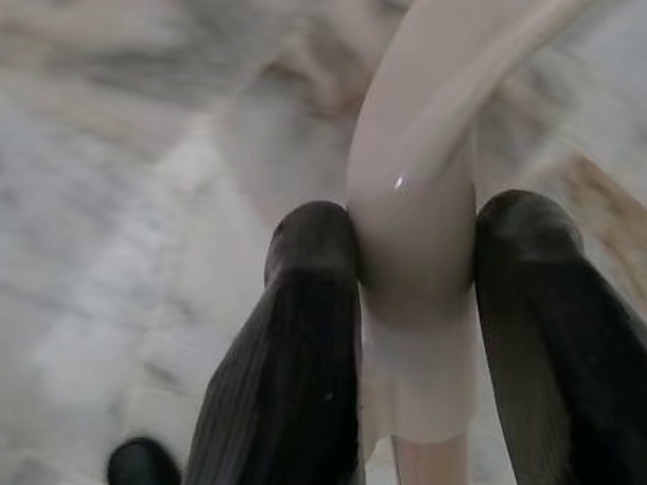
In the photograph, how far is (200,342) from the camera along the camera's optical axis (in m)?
0.64

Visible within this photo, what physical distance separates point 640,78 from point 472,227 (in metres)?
0.85

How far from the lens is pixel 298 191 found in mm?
663

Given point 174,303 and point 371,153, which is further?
point 174,303

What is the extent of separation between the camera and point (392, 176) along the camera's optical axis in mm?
82

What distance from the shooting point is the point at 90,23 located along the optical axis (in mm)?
726

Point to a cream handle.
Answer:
[474,61]

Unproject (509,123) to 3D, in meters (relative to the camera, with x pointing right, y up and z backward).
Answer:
(0.233, 0.149, -0.721)

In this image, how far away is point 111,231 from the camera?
0.64m

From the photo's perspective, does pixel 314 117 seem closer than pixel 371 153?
No

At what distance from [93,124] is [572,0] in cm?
66.3

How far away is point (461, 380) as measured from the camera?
0.11 m

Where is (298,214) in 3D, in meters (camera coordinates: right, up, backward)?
(-0.004, 0.004, -0.095)

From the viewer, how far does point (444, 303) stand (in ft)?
0.32

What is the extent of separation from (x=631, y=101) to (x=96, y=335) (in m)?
0.74

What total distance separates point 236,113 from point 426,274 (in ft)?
2.02

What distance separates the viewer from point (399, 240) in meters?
0.09
